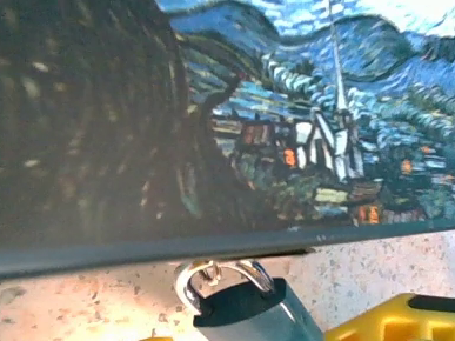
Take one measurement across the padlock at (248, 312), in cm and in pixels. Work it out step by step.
True size ≈ 2.3 cm
Edge pixels: (210, 340), (288, 284)
Apparent size = sqrt((288 - 210)^2 + (340 - 284)^2) = 96 px
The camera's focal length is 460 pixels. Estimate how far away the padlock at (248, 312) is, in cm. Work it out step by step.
Distance = focal length * true size / apparent size = 460 * 2.3 / 96 = 11.0 cm
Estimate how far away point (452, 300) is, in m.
0.137
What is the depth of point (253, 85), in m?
0.069
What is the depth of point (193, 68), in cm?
6.2
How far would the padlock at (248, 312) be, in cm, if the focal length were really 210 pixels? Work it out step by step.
Distance = focal length * true size / apparent size = 210 * 2.3 / 96 = 5.0 cm
